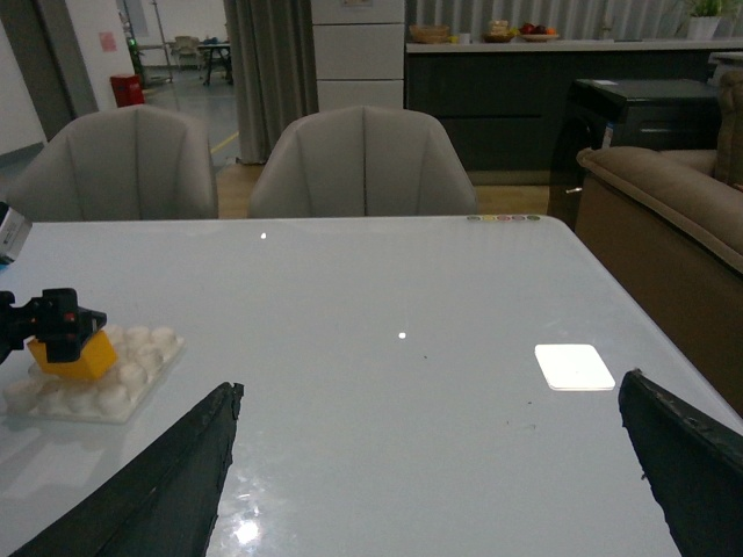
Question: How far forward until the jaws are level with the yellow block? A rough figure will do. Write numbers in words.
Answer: twenty-seven centimetres

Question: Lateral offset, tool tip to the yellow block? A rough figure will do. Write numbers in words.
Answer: twenty-seven centimetres to the left

